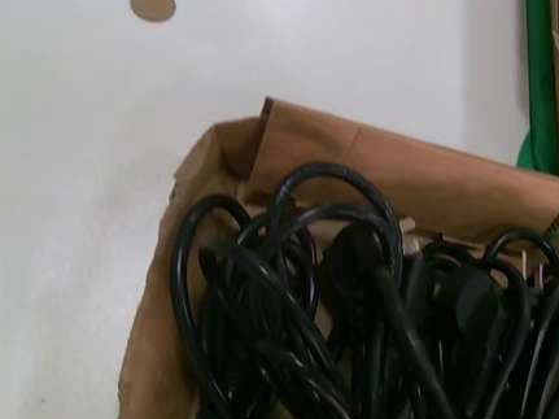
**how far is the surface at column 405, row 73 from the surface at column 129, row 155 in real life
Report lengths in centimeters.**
18.5 cm

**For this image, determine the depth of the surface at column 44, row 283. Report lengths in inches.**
9.6 in

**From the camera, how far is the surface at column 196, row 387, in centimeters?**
22.8 cm

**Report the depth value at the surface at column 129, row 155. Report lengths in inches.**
10.9 in

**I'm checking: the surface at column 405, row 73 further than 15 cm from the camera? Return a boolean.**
true

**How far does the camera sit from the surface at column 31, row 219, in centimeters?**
25.4 cm

